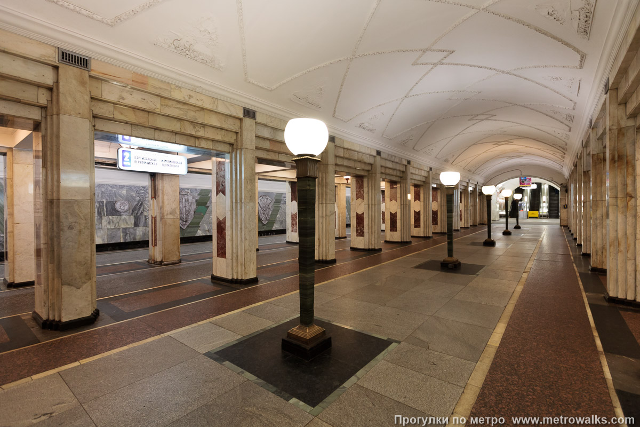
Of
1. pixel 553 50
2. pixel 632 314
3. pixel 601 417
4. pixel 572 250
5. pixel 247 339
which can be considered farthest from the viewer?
pixel 572 250

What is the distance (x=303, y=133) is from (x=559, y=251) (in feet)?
37.8

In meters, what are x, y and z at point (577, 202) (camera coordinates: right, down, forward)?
(11.32, -0.48, 12.41)

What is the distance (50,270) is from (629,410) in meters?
6.54

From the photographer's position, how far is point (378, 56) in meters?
6.35

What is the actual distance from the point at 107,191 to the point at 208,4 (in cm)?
1097

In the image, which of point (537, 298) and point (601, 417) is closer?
point (601, 417)

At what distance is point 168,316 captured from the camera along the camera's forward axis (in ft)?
14.4

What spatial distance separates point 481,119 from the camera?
11594 mm

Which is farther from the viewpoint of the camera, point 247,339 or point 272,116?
point 272,116

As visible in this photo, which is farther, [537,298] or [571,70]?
[571,70]

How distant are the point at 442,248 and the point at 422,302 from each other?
7.24 m

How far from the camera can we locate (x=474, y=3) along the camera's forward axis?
490 centimetres

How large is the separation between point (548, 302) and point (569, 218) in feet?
67.3

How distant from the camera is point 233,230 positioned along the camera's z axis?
251 inches

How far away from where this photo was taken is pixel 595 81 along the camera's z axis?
20.2 feet

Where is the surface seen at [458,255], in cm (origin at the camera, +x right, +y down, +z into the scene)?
(476, 143, 966)

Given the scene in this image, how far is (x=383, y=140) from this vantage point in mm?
11117

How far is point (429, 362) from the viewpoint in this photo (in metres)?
2.87

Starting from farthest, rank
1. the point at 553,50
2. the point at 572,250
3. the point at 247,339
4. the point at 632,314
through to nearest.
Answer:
the point at 572,250
the point at 553,50
the point at 632,314
the point at 247,339

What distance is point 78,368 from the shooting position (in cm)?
289

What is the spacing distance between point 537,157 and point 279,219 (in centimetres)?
1942

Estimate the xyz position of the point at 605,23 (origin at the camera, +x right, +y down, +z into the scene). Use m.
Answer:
(4.57, -3.04, 4.52)
